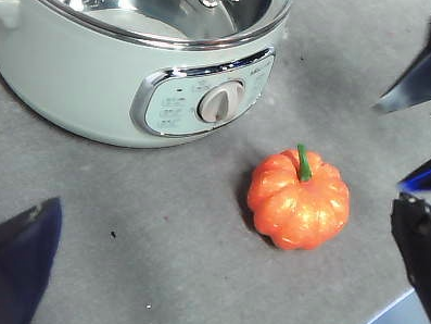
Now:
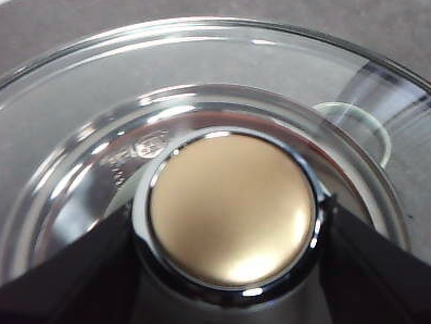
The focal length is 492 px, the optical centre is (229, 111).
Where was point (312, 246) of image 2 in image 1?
moved
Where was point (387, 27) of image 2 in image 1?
out of view
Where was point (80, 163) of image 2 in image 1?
out of view
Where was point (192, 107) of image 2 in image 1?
out of view
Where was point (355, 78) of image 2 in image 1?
out of view
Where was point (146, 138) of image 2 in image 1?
out of view
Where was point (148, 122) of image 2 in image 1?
out of view
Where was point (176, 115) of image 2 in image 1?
out of view
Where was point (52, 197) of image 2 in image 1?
out of view
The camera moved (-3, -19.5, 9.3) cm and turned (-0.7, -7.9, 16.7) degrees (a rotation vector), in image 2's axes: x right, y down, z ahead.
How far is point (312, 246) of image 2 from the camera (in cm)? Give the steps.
Same point in image 1: it moved, so can't triangulate
Estimated depth ≈ 10.4 cm
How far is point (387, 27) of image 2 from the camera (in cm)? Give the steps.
Same point in image 1: out of view, so can't triangulate
Estimated depth ≈ 63.2 cm
